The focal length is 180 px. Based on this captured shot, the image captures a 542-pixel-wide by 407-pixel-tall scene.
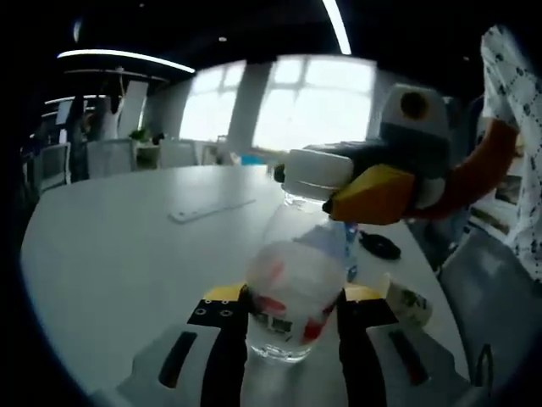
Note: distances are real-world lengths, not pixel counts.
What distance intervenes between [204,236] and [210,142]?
3323 millimetres

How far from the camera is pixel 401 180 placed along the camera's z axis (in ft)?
0.235

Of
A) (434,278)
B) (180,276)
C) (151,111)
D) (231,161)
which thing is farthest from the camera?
(151,111)

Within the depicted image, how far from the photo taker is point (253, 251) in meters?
0.307

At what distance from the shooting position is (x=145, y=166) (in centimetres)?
279.8

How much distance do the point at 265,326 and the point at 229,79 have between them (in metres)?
3.905

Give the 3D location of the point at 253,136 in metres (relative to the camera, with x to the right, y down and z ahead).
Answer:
(-0.566, -1.221, 2.830)

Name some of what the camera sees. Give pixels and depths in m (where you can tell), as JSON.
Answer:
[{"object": "white table", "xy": [110, 255]}, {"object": "white power strip", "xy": [212, 209], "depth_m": 0.437}, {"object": "small printed pack", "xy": [411, 301], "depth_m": 0.155}, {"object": "clear plastic bottle", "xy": [295, 284]}]

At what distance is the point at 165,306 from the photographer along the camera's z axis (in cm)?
14.6

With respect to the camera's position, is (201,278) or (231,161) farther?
(231,161)

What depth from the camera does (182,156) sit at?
1.371m

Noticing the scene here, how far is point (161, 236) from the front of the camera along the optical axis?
26.7 cm

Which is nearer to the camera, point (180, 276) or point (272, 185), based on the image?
point (180, 276)

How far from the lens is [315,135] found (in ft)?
8.164

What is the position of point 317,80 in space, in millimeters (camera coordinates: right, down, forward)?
(467, -1988, 2269)

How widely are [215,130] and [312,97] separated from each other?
6.359ft

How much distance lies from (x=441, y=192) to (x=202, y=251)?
31.4 cm

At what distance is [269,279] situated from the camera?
0.282ft
